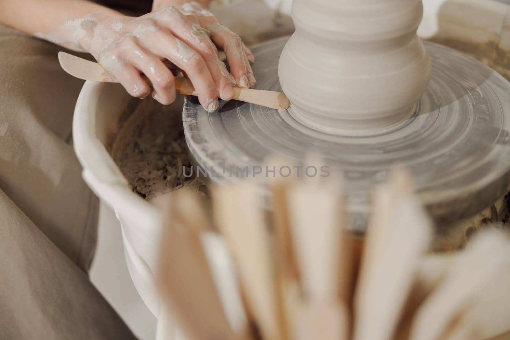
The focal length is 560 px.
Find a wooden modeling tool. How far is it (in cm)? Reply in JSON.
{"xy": [181, 82], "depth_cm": 48.0}
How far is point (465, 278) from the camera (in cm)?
28.8
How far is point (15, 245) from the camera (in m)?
0.499
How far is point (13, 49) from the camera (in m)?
0.581
